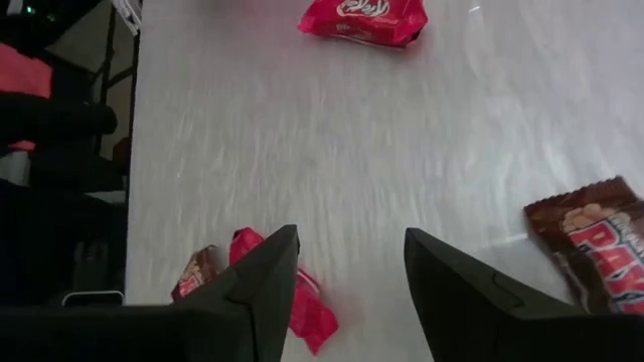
### gripper has to go right for the red candy located at column 376, row 21? Return JSON.
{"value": true}

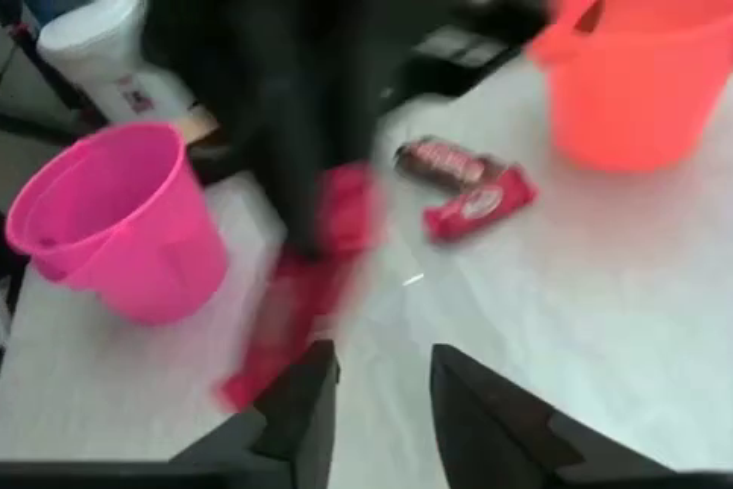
### gripper has to go right for the pink bucket located at column 90, row 207? Return JSON.
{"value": false}

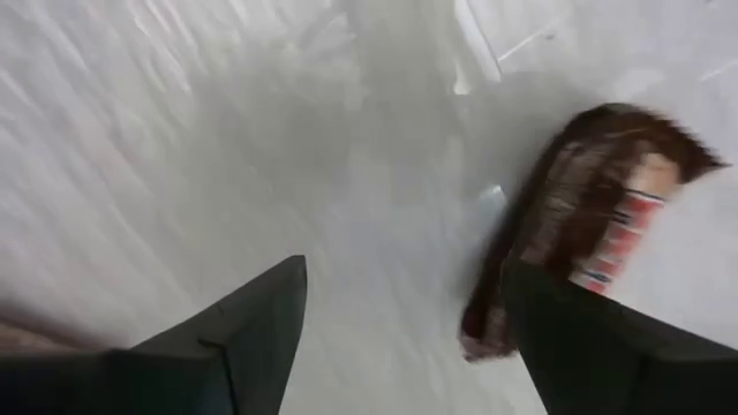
### gripper has to go right for the brown candy bar located at column 620, row 159? Return JSON.
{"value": true}

